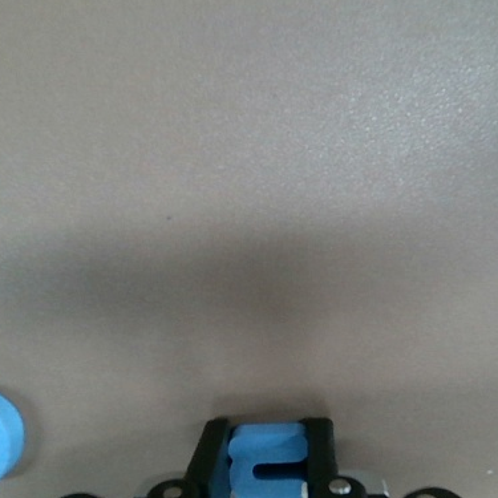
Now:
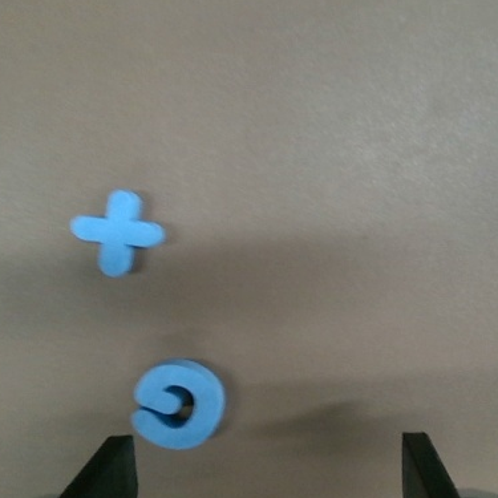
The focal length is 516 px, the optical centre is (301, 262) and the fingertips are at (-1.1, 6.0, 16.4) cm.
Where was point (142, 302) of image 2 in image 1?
out of view
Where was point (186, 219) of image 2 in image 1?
out of view
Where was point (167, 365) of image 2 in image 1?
out of view
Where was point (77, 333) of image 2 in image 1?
out of view
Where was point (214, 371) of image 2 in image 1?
[8, 396]
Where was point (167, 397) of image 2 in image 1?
out of view
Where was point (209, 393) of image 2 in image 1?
out of view
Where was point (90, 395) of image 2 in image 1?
out of view
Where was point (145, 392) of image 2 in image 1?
out of view
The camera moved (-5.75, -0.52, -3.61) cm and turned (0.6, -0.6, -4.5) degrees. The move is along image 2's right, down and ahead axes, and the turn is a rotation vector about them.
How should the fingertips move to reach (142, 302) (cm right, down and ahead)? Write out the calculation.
Match in image 1: out of view, so can't triangulate
Depth: about 18.8 cm
Right of the camera = (x - centre x) * depth / focal length = (142 - 301) * 18.8 / 516 = -5.8 cm
Down from the camera = (y - centre y) * depth / focal length = (302 - 262) * 18.8 / 516 = 1.5 cm
From the fingertips = (right, down, depth) - fingertips = (-5.8, 1.5, 18.8) - (-1.1, 6.0, 16.4) = (-4.7, -4.5, 2.4) cm
If I closed now, would that point be between the fingertips? no
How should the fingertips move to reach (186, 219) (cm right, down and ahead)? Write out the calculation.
Match in image 1: out of view, so can't triangulate
Depth: about 18.5 cm
Right of the camera = (x - centre x) * depth / focal length = (186 - 301) * 18.5 / 516 = -4.1 cm
Down from the camera = (y - centre y) * depth / focal length = (219 - 262) * 18.5 / 516 = -1.5 cm
From the fingertips = (right, down, depth) - fingertips = (-4.1, -1.5, 18.5) - (-1.1, 6.0, 16.4) = (-3.0, -7.5, 2.1) cm
If I closed now, would that point be between the fingertips? no
